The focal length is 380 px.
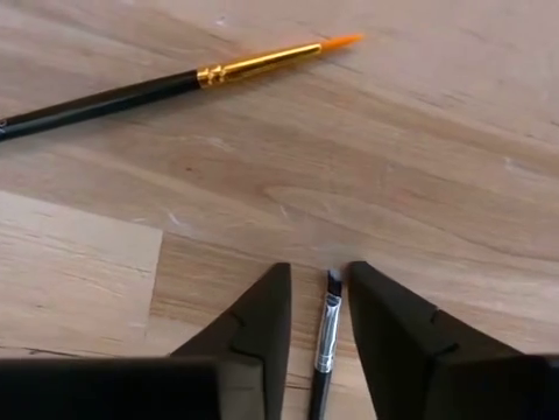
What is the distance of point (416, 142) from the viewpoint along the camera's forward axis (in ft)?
0.277

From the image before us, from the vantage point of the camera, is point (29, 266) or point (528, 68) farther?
point (29, 266)

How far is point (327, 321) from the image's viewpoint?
4.32 inches

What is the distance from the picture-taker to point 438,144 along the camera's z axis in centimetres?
8.4

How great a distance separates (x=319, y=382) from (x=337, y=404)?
0.55 inches

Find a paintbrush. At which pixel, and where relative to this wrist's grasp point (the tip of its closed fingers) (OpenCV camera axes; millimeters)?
(325, 338), offset (0, 20, 4)

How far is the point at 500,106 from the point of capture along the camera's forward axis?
0.263ft

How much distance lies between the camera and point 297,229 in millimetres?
96

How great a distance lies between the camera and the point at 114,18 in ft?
0.243

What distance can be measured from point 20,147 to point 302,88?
0.065 metres

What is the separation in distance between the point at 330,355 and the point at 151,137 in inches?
3.19

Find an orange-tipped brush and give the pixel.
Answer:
(132, 90)

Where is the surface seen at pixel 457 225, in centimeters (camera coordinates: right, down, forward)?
(4.5, 0.4, 9.4)

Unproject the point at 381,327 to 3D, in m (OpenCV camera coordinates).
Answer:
(0.021, 0.024, 0.077)

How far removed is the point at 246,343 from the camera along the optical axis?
0.061 meters

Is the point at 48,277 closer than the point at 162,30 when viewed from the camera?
No

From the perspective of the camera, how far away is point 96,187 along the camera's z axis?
0.091 meters
